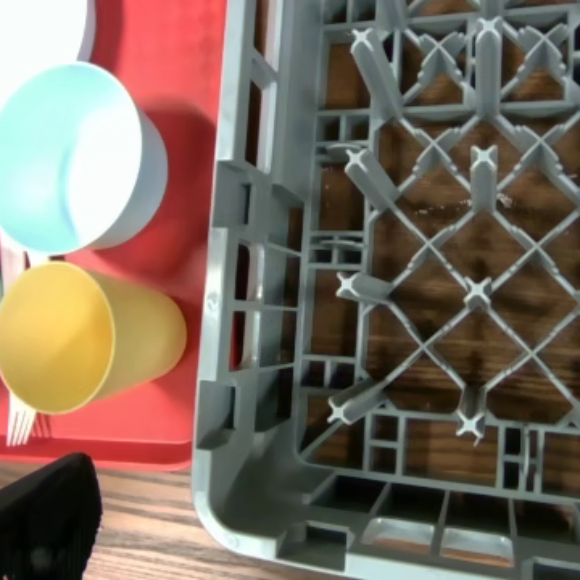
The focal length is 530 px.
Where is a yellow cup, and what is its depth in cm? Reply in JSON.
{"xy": [89, 329], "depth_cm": 31.7}
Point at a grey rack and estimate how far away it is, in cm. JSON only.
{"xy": [358, 521], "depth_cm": 23.5}
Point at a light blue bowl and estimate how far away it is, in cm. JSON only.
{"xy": [74, 153], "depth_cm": 36.7}
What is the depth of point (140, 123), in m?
0.305
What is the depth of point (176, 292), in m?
0.343
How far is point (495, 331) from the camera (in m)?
0.285
